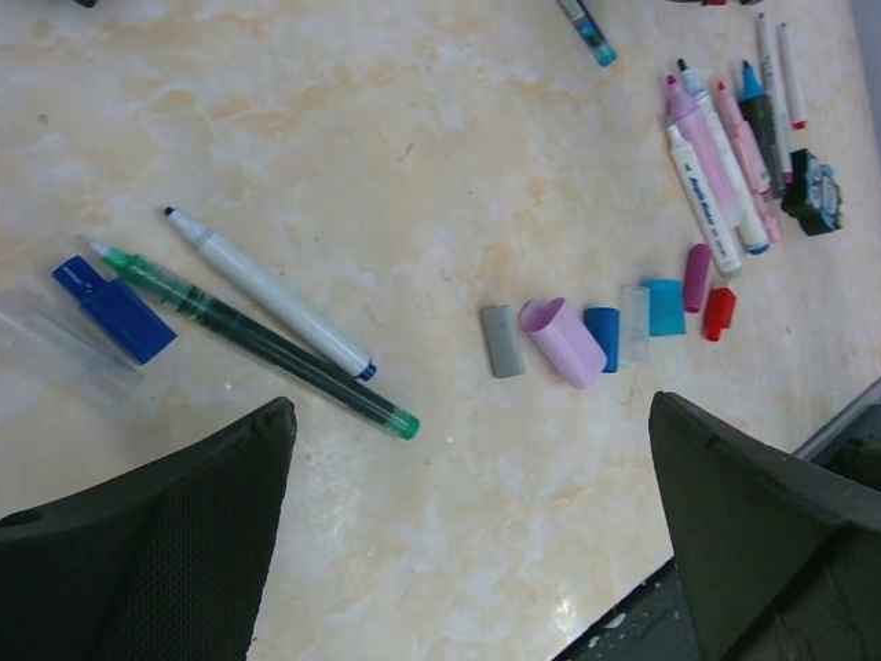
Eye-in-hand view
**Question:** I need to center on the white pen at pixel <249, 276>. Shift left or right? Reply in plain English.
**Answer:** Left, that's it.

**Question:** Tell me whether the jaws would still fall short of the blue cap at pixel <116, 309> once pushed 1.3 centimeters along their axis. (Y/N)
**Answer:** Y

**Question:** Is the green pen at pixel <164, 285> less than 5 centimeters away from the gripper tips or not? (Y/N)
**Answer:** N

**Question:** hmm, the blue cap at pixel <116, 309>... left of my hand or right? Reply in plain English.
**Answer:** Left, as far as I can tell.

**Question:** What's the approach distance from the fingertips to the white pen at pixel <249, 276>? Reply in plain English.
**Answer:** 5.7 centimeters in the pointing direction.

